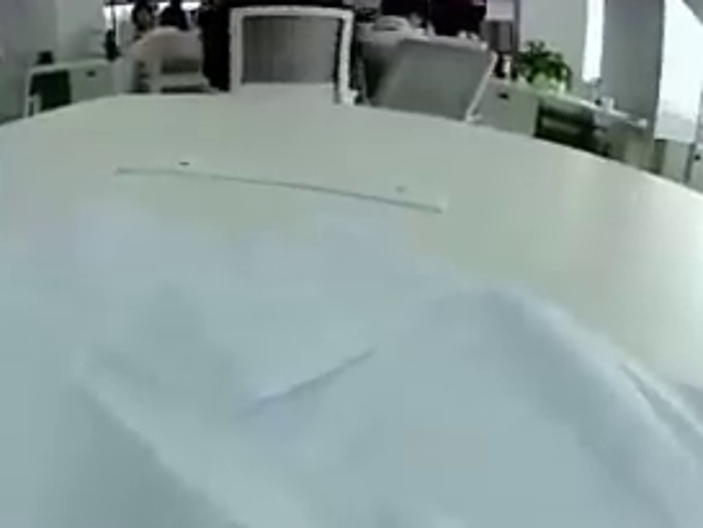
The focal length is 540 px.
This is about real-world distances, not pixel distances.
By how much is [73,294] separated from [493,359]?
0.20 meters

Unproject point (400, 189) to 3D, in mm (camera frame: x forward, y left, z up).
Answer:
(456, -43, 63)

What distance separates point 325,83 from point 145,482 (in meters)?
2.01

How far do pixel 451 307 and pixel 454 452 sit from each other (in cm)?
10.4

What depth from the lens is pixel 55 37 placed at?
5474mm

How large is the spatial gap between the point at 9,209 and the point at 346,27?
1.75m

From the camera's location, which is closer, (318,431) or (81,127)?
(318,431)

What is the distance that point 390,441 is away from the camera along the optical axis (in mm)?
172

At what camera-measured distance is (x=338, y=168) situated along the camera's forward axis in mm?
500

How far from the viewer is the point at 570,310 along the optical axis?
28.8 cm

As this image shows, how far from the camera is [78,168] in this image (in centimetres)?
47.3

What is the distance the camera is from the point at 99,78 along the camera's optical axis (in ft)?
10.44

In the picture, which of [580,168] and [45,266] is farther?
[580,168]

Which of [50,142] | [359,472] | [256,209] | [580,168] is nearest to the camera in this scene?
[359,472]

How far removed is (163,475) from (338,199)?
29.2 cm

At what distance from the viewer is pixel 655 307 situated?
31.7 cm

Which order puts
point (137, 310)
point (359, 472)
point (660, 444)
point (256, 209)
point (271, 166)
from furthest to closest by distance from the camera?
1. point (271, 166)
2. point (256, 209)
3. point (137, 310)
4. point (660, 444)
5. point (359, 472)

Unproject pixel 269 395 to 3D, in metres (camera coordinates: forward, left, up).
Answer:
(0.187, 0.029, -0.047)

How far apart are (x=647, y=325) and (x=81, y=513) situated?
305mm

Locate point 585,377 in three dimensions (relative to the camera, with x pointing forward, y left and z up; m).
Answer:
(0.223, -0.106, -0.043)

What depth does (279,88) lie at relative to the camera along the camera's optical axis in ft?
6.25

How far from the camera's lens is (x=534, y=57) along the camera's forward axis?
3.21 m
